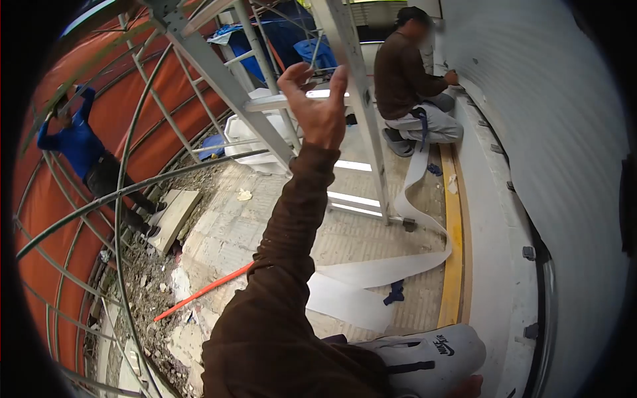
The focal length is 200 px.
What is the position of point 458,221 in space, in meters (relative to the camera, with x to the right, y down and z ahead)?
(0.707, 0.085, 0.905)

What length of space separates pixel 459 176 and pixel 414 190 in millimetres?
341

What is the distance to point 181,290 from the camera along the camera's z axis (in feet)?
3.380

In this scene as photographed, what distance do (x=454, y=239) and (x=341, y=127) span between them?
2.959 feet

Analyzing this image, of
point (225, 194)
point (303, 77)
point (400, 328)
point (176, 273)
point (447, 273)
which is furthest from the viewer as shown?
point (225, 194)

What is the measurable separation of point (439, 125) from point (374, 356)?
3.691 feet

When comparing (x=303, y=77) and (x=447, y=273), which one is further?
(x=447, y=273)

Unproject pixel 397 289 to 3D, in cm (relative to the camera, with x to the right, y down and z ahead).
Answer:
(30.8, 35.7, 77.7)

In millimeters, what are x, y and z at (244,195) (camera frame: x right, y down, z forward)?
(-583, -73, 1399)

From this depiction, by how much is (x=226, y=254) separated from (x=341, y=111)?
1127mm

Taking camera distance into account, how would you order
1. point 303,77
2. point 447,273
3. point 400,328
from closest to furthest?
point 303,77, point 400,328, point 447,273

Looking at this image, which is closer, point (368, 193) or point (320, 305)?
point (320, 305)

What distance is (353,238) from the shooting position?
1010mm

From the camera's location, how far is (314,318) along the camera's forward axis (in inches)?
30.96

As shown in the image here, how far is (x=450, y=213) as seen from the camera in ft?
3.096

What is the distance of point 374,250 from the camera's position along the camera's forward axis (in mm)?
938

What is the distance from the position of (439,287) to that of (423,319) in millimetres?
161

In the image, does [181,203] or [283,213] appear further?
[181,203]

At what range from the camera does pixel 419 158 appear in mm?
1238

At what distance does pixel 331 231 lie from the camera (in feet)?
3.438

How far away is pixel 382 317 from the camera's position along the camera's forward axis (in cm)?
72.7

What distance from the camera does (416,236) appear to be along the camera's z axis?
0.916 metres

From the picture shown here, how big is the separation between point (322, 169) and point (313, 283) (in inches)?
26.65
